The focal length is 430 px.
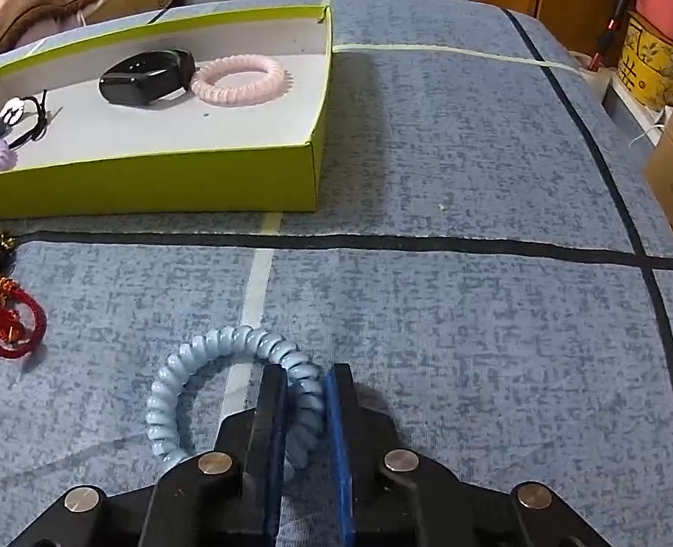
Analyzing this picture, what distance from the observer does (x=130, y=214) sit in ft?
0.56

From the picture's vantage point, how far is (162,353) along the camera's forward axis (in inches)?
5.21

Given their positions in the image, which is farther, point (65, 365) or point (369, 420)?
point (65, 365)

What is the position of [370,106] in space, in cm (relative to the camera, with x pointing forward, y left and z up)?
(21.1, -1.8, 8.5)

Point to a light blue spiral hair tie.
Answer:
(193, 360)

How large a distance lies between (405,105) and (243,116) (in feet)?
0.28

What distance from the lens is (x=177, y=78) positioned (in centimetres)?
21.6

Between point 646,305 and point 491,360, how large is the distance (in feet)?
0.24

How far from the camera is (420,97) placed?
218 mm

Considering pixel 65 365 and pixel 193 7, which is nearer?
pixel 65 365

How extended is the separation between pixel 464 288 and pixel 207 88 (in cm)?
17.1

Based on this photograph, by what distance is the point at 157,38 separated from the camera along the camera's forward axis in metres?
0.24

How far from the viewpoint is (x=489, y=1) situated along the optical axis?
1.12 m

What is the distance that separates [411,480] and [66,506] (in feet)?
0.21

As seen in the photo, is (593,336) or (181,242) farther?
(181,242)

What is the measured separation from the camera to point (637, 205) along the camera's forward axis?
0.551 feet

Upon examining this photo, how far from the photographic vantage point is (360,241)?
158 millimetres

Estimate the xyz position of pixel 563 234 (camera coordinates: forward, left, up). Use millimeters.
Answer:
(157, -92, 15)
